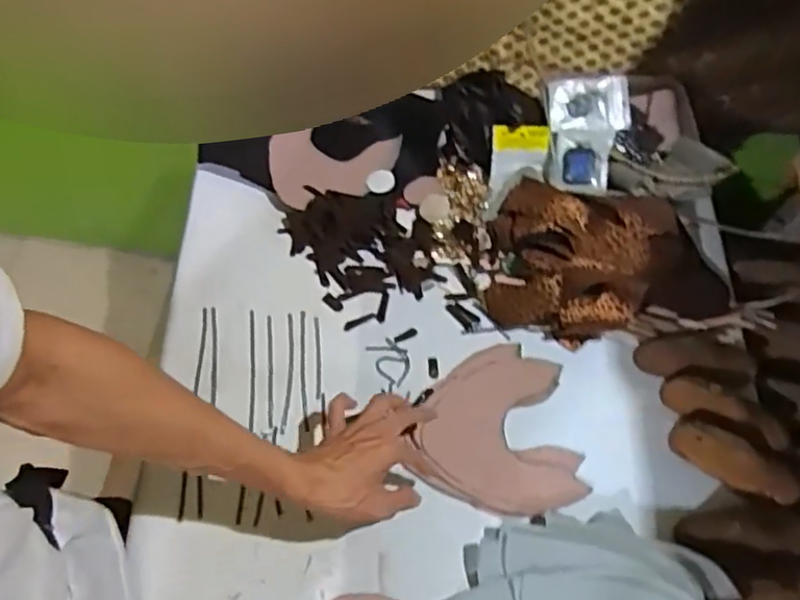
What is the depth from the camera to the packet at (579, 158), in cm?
85.0
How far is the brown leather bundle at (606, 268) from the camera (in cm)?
78.8
